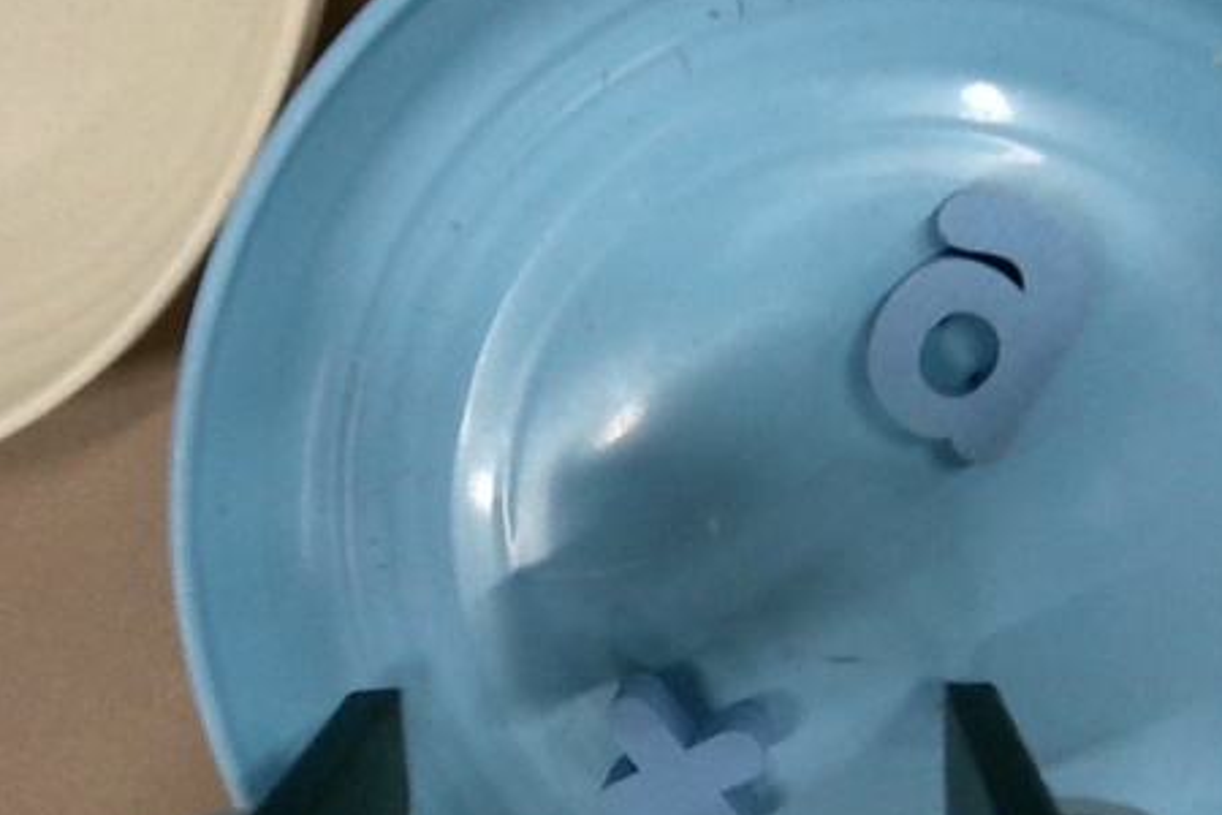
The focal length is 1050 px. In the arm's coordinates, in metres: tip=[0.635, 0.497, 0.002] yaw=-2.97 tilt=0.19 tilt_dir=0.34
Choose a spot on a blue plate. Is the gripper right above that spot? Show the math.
Blue plate: at (533, 430)
Where the gripper would land: (672, 715)
Gap right in the image: about -0.021 m
Gap up in the image: about 0.045 m
Image right, in the arm's axes = (cos(yaw), sin(yaw)) = (cos(-2.97), sin(-2.97)) = (-0.985, -0.171)
Image up, in the arm's axes = (-sin(yaw), cos(yaw)) = (0.171, -0.985)
Move = gap right * image right + gap up * image up = -0.021 * (-0.985, -0.171) + 0.045 * (0.171, -0.985) = (0.028, -0.041) m
New position = tip + move = (0.635, 0.497) + (0.028, -0.041) = (0.663, 0.456) m
Length of the move = sqrt(0.028^2 + (-0.041)^2) = 0.050 m
Lined up (within 0.02 m)? 0.050 >= 0.02, so no
